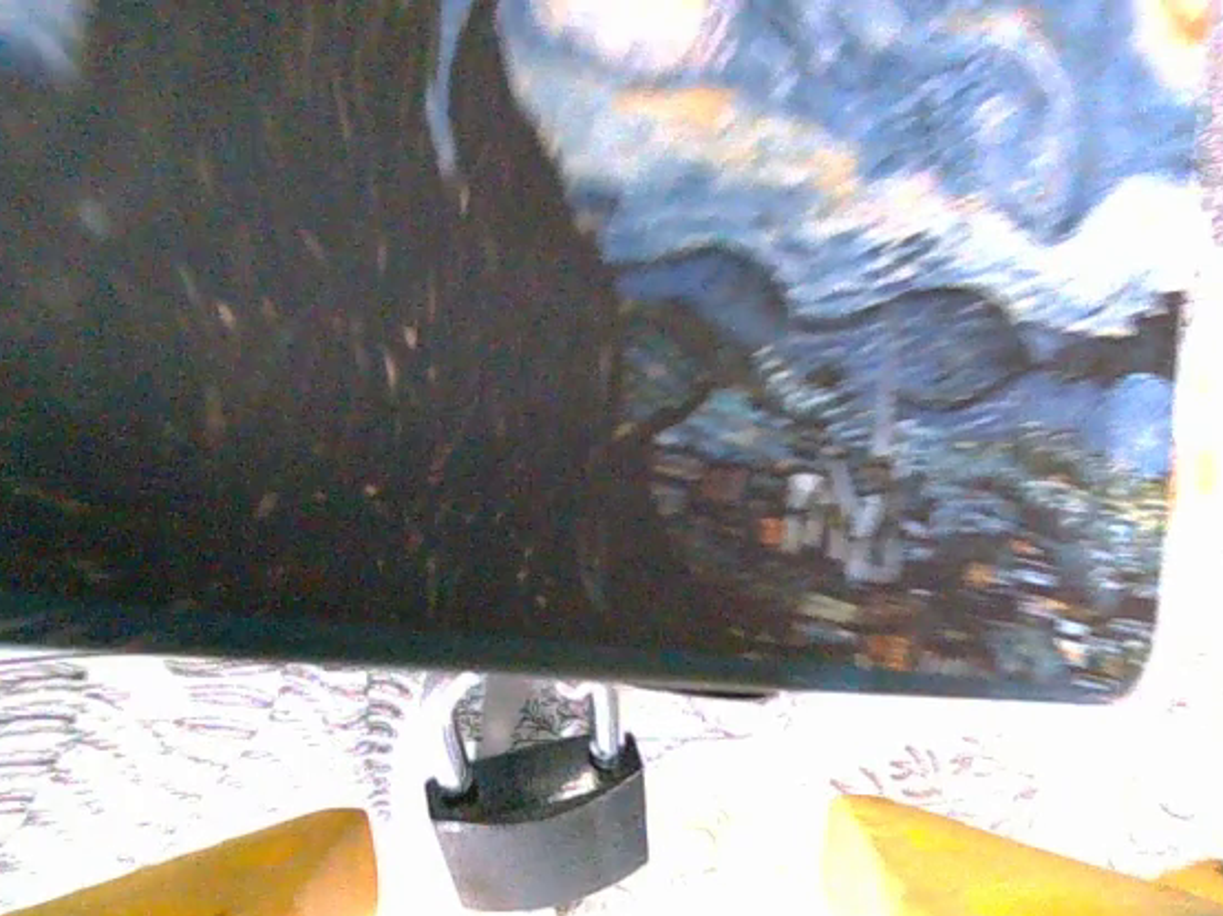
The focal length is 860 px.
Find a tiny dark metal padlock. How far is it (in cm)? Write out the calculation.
Pixel: (539, 826)
Edges: (433, 821), (644, 783)
Size in pixels = sqrt((644 - 433)**2 + (821 - 783)**2) = 214 px
Physical size ~ 3.3 cm
Depth = focal length * physical size / size in pixels = 860 * 3.3 / 214 = 13.3 cm
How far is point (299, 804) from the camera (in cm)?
12.9
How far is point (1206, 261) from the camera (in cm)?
32.7
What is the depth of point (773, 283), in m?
0.08
